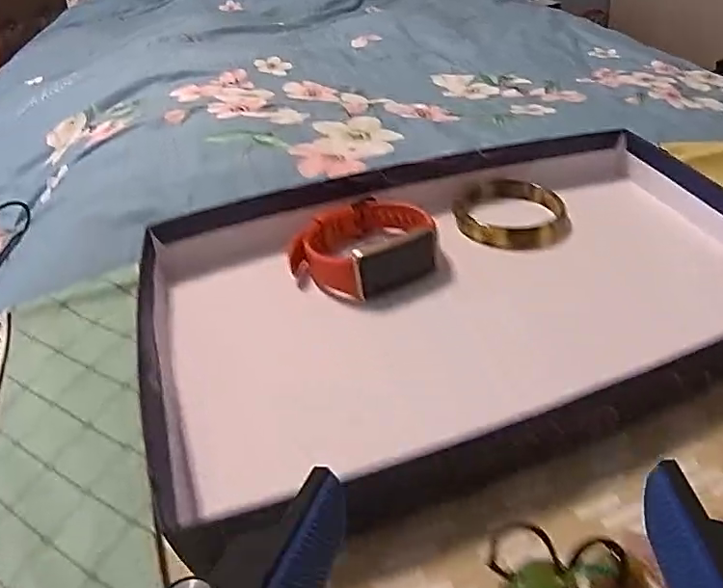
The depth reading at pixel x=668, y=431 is 0.194 m.
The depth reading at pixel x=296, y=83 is 0.815 m.
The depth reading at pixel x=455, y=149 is 0.576 m.
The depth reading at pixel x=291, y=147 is 0.564 m.
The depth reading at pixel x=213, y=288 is 0.296 m.
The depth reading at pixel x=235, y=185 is 0.514 m.
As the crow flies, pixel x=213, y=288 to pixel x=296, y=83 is 0.598 m.
